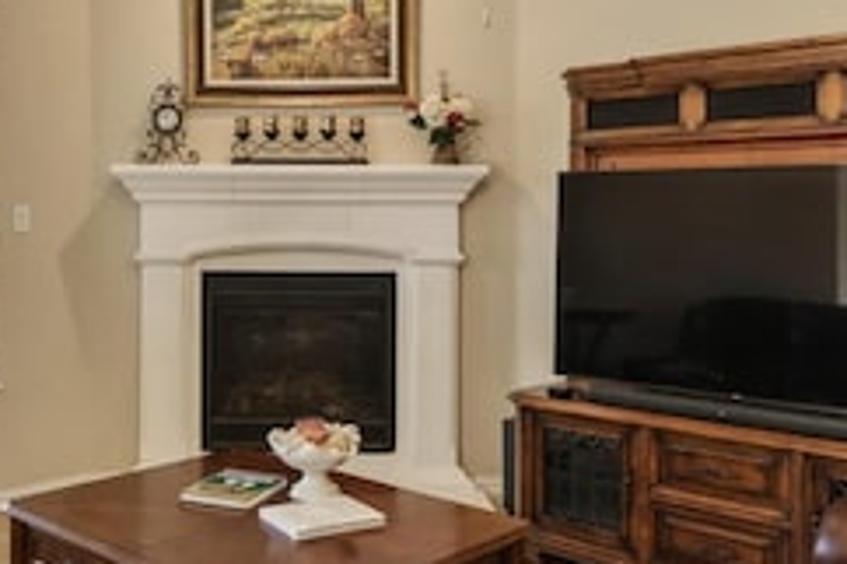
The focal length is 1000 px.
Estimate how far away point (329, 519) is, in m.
2.527
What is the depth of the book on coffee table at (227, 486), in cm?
276.2
